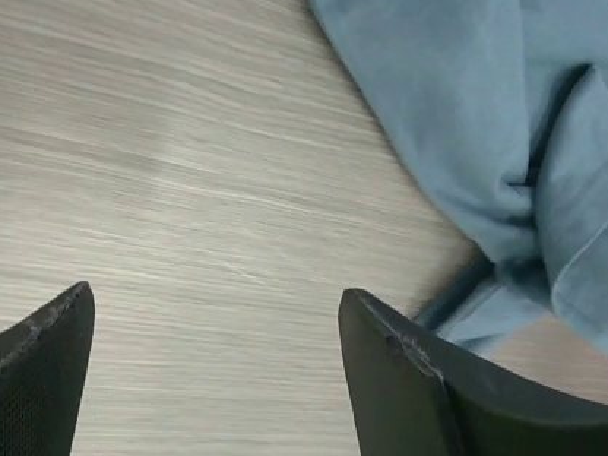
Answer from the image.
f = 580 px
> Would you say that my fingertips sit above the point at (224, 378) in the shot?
yes
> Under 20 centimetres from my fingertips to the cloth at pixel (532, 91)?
no
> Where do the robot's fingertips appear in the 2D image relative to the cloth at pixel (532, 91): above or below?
below
